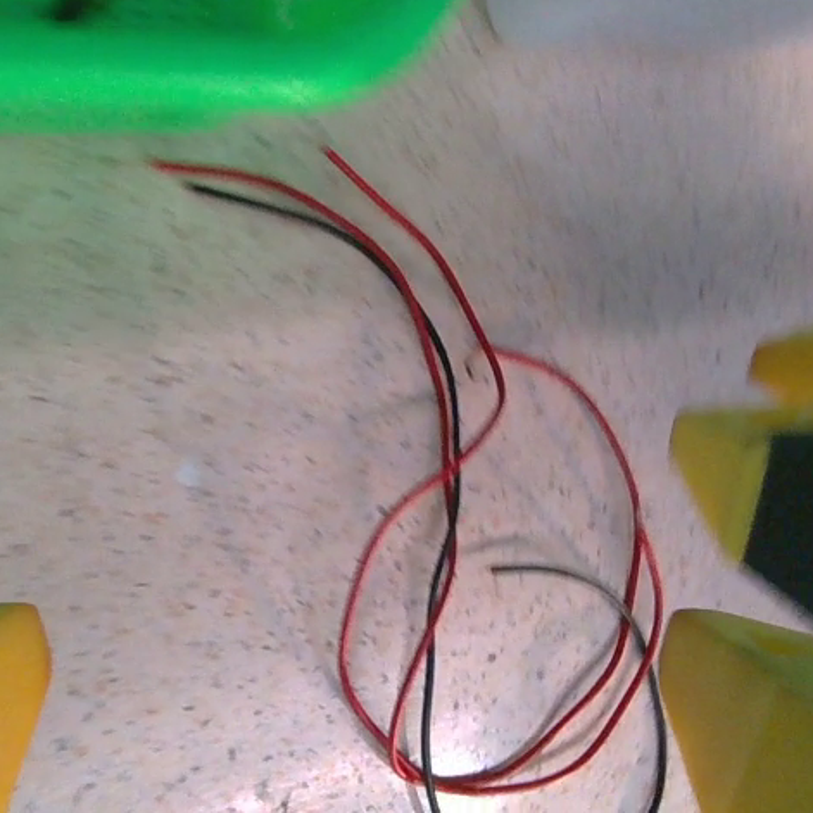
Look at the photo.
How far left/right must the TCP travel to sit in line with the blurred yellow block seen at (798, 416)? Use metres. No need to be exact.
right 0.10 metres

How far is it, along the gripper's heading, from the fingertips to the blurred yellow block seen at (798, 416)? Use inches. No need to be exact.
3 inches

